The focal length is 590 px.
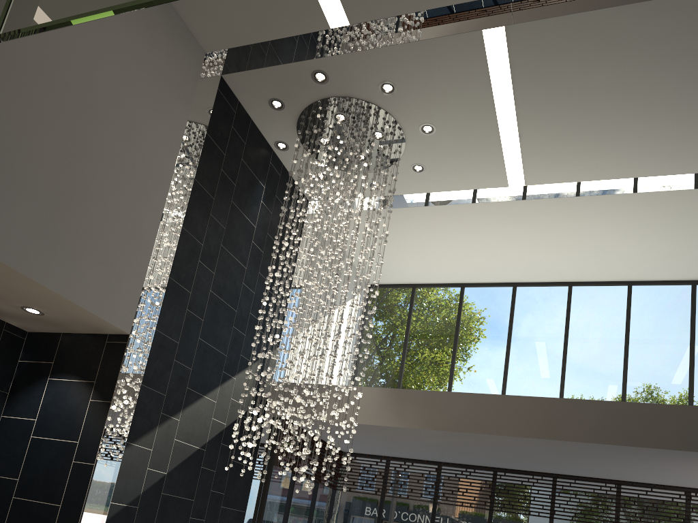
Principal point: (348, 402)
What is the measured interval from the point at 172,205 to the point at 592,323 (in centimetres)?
653

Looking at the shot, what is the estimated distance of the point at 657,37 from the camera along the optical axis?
509 cm

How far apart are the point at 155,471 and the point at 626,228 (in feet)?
21.9

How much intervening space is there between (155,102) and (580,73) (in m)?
4.01

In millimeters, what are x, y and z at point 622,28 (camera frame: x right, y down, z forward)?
(2357, -3227, 5062)

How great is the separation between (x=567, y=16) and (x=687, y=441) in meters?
4.23

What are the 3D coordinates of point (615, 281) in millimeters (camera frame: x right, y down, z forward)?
(4177, -1896, 9201)

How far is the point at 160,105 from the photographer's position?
5.52 meters

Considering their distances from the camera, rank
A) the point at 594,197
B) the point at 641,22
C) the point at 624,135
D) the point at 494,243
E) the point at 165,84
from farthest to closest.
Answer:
1. the point at 494,243
2. the point at 594,197
3. the point at 624,135
4. the point at 165,84
5. the point at 641,22

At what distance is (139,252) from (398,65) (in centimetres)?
315

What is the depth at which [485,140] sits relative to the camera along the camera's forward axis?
6662 millimetres

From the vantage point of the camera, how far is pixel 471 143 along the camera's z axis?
674cm

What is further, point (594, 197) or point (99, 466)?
point (594, 197)

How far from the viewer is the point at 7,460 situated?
5440mm

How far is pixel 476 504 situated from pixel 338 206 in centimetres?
486

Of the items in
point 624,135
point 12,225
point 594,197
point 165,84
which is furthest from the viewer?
point 594,197

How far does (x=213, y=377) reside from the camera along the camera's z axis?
259 inches

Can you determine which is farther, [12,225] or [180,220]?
[180,220]

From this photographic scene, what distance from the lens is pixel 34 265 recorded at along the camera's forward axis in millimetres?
4400

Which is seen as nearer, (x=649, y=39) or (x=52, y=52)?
(x=52, y=52)

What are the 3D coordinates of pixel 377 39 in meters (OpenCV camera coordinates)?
(0.27, -3.45, 5.58)

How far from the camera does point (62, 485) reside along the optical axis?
513 centimetres

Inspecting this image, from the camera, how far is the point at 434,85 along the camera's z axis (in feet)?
19.7
